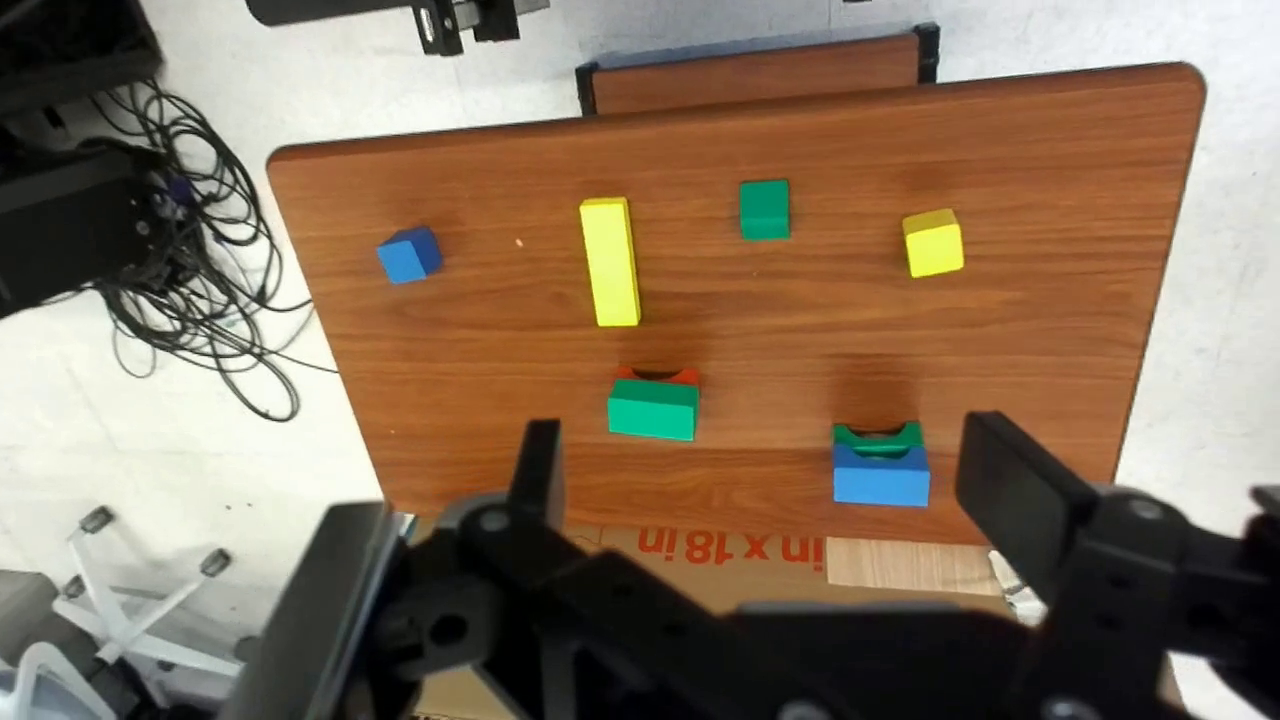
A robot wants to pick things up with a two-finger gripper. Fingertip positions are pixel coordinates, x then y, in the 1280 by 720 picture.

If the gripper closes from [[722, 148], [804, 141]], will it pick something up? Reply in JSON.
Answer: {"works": false, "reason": "misses"}

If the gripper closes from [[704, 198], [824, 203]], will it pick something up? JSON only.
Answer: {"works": true}

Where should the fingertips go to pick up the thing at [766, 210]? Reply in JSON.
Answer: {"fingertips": [[727, 213], [805, 209]]}

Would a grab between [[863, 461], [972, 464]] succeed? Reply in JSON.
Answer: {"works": false, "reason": "finger_hits_object"}

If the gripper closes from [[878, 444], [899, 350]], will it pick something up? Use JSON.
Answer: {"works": false, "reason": "finger_hits_object"}

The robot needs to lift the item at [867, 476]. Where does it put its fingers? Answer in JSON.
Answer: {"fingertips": [[824, 451], [932, 461]]}

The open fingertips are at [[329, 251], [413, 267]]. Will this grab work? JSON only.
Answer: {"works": false, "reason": "finger_hits_object"}

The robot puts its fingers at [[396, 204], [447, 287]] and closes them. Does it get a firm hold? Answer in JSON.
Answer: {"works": true}

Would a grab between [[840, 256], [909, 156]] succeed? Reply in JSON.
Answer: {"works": false, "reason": "misses"}

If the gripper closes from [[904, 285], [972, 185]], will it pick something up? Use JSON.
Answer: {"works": true}

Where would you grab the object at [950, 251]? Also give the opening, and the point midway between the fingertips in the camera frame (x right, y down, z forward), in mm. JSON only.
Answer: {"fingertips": [[887, 244], [973, 228]], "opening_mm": 50, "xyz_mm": [178, -78, 454]}

